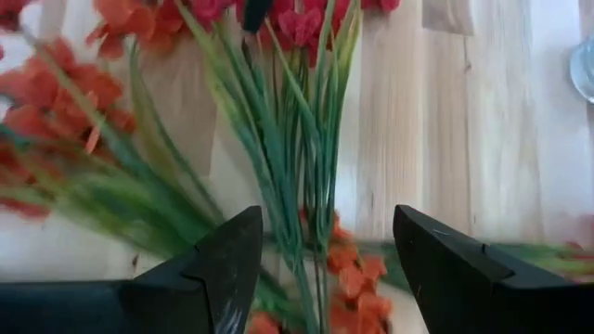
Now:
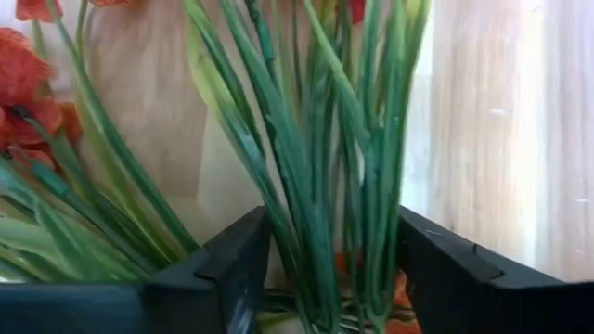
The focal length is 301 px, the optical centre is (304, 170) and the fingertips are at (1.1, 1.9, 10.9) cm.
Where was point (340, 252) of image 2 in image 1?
[302, 205]
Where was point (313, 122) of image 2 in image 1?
[285, 126]
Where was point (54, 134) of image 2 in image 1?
[120, 131]
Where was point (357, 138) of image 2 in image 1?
[312, 136]
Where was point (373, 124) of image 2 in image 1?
[321, 127]
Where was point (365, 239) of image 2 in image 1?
[317, 200]
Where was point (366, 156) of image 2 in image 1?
[317, 146]
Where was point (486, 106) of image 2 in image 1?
[393, 122]
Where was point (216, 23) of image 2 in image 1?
[226, 66]
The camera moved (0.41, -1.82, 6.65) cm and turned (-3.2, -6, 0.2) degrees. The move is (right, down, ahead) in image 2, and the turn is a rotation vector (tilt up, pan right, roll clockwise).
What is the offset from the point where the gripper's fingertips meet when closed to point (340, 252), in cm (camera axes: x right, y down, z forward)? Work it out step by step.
In image 1: (302, 205)
Lens distortion: small
With the camera's turn undone = (302, 205) rotated by (3.2, 6, -0.2) degrees = (334, 188)
Disparity in y = 188 − 252 = -64 px
Pixels from centre = 188 − 170 = 18 px
Depth = (focal length × move down − pixels from centre × move ahead) / disparity = (301 × (-1.82) − 18 × 6.65) / (-64) = (-547.82 − 119.7) / (-64) = -667.52 / (-64) = 10.4 cm
Right of the camera = (x − centre x) × depth / focal length = (340 − 304) × 10.4 / 301 = 1.2 cm
Down from the camera = (y − centre y) × depth / focal length = (252 − 170) × 10.4 / 301 = 2.8 cm
From the fingertips = (right, down, depth) − fingertips = (1.2, 2.8, 10.4) − (1.1, 1.9, 10.9) = (0.1, 0.9, -0.5) cm
Between the fingers? yes
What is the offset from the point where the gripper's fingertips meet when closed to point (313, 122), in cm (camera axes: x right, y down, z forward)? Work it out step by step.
In image 1: (285, 126)
Lens distortion: small, but the point shifts too little to triangulate reliably
Depth ≈ 10.1 cm
Right of the camera = (x − centre x) × depth / focal length = (313 − 304) × 10.1 / 301 = 0.3 cm
Down from the camera = (y − centre y) × depth / focal length = (122 − 170) × 10.1 / 301 = -1.6 cm
From the fingertips = (right, down, depth) − fingertips = (0.3, -1.6, 10.1) − (1.1, 1.9, 10.9) = (-0.8, -3.5, -0.8) cm
Between the fingers? no
